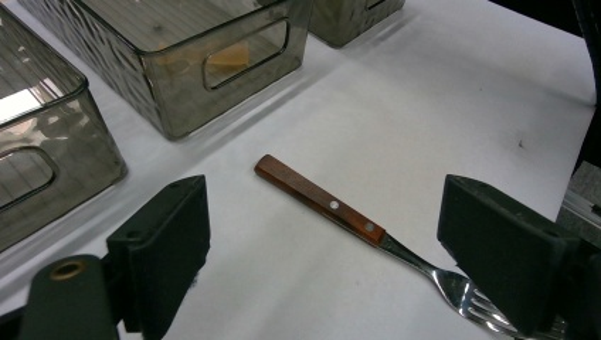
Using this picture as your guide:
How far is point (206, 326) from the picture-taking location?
0.530ft

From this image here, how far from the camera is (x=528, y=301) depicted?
68 mm

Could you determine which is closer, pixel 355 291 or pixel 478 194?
pixel 478 194

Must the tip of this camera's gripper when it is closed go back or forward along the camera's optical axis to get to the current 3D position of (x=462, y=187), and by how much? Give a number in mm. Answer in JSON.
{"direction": "back", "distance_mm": 26}

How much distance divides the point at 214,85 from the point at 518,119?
284 mm

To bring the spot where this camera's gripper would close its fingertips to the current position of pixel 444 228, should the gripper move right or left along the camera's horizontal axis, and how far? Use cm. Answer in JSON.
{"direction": "right", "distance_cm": 3.5}

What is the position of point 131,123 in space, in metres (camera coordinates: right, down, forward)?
(-0.127, -0.034, 0.230)

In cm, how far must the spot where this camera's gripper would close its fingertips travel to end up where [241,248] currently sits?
9.7

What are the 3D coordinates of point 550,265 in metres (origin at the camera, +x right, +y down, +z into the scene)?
(0.052, 0.020, 0.063)

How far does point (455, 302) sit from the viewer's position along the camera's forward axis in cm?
18.4

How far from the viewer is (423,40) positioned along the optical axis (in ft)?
1.168

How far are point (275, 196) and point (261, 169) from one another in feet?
0.069

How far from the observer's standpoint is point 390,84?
299mm

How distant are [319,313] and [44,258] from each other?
157 millimetres

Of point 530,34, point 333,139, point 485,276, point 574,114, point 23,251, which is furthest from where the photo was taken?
point 530,34

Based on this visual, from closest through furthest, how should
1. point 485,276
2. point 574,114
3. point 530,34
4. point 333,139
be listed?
point 485,276, point 333,139, point 574,114, point 530,34

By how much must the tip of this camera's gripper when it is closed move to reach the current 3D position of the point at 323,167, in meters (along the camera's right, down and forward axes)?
(0.008, -0.008, 0.118)

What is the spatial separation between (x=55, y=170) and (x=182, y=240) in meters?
0.129

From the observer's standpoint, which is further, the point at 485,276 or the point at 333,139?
the point at 333,139

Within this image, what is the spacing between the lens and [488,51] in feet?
1.183

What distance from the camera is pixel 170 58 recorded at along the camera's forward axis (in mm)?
175

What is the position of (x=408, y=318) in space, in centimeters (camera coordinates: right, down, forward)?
(6.4, 8.7, 17.8)

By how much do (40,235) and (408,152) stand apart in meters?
0.257

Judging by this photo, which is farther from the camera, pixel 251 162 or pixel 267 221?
pixel 251 162

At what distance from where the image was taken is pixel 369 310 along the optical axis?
17.7cm

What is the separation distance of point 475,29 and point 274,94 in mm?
298

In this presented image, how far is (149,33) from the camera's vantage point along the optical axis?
0.292 metres
